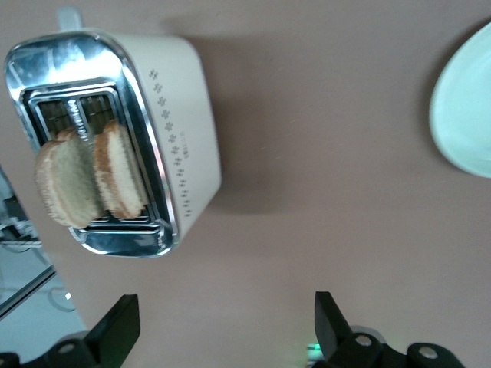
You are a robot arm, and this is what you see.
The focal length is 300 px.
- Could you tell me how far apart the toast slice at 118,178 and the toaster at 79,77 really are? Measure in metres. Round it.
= 0.10
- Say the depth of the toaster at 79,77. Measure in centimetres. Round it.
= 27
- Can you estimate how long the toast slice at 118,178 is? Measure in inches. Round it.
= 4
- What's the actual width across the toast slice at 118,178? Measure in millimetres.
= 41
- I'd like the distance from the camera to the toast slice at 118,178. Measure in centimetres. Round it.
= 28
